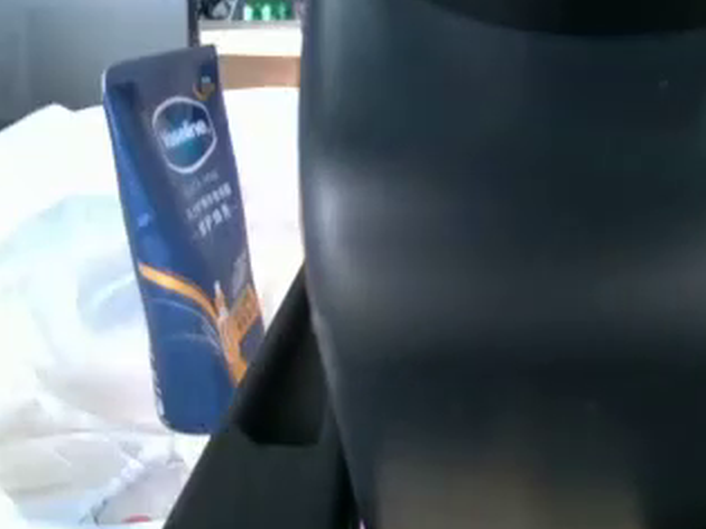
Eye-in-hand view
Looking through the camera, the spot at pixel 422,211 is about 1.8 in away.
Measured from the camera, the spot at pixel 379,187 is 1.9 in away.
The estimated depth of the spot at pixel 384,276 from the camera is 1.9 in.
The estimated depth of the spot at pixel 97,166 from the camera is 14.3 in.
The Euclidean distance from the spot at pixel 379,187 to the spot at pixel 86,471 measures 14.3 in.
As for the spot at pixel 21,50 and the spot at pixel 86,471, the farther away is the spot at pixel 21,50.
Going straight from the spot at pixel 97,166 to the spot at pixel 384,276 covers 13.4 in.
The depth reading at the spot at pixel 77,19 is 28.0 in.
